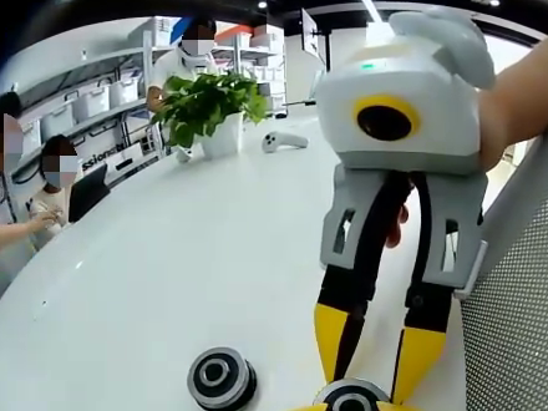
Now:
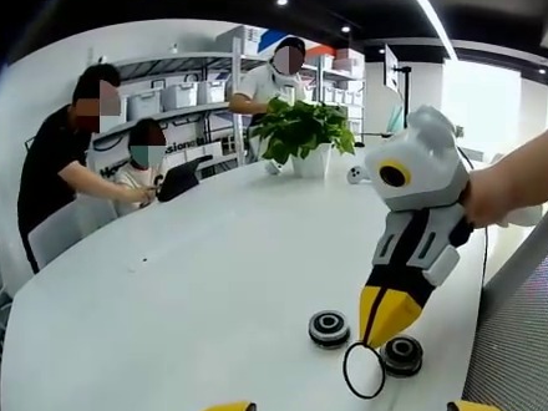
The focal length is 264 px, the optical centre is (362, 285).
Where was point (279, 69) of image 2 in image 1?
[188, 50]
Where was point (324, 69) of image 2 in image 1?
[241, 48]
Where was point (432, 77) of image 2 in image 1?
[355, 42]
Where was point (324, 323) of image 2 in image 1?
[207, 377]
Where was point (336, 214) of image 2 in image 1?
[245, 190]
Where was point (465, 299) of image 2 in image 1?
hidden
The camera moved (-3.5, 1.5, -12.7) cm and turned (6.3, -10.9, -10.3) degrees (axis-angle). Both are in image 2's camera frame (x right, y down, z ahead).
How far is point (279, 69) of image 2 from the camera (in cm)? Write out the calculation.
Match in image 1: (188, 50)
Lens distortion: too large to triangulate
Estimated depth ≈ 109.5 cm
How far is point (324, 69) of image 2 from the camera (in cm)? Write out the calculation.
Match in image 1: (241, 48)
Lens distortion: too large to triangulate
Estimated depth ≈ 263.7 cm
